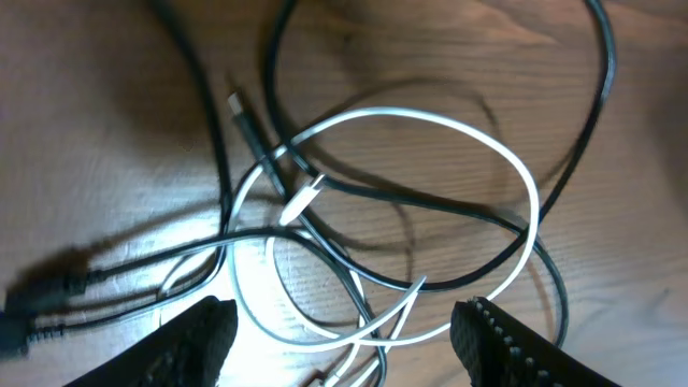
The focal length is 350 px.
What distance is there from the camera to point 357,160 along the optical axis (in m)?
0.155

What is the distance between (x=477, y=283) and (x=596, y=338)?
0.152 m

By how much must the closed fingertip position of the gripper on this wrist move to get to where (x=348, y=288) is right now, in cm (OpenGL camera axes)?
(0.2, -1.3, -7.8)

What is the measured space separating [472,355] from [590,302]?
0.744 feet

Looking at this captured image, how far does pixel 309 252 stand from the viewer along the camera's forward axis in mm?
162

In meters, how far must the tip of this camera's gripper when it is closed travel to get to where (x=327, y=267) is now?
0.074

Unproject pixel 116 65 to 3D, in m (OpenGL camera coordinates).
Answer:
(-0.076, 0.043, -0.114)

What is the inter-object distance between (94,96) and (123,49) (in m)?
0.018

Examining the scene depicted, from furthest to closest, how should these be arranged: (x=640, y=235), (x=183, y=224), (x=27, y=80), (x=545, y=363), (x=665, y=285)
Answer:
(x=665, y=285) > (x=640, y=235) > (x=183, y=224) > (x=27, y=80) > (x=545, y=363)

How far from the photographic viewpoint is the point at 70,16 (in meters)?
0.106

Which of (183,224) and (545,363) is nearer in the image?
(545,363)

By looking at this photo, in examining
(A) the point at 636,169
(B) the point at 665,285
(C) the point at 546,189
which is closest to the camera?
(C) the point at 546,189

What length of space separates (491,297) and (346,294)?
0.096 m

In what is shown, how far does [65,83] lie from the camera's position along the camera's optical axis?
0.111 meters

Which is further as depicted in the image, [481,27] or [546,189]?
[546,189]

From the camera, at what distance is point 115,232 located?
0.429 feet

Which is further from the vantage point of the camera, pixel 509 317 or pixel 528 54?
pixel 528 54

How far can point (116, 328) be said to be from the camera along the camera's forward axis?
0.468 ft

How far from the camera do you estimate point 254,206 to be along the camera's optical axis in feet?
0.480

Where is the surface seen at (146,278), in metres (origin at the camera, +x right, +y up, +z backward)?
(-0.081, -0.034, -0.140)

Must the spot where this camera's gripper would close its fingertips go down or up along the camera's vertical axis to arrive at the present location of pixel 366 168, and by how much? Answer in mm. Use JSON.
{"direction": "up", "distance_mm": 45}

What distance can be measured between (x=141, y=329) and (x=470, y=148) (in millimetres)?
171

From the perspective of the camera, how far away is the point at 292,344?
174 mm

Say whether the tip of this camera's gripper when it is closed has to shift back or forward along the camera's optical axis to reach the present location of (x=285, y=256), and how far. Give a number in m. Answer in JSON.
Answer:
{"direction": "forward", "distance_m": 0.063}

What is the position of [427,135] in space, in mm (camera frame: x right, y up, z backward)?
(38, 27, -163)

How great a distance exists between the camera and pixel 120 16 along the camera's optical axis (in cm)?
11.1

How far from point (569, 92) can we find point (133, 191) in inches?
8.36
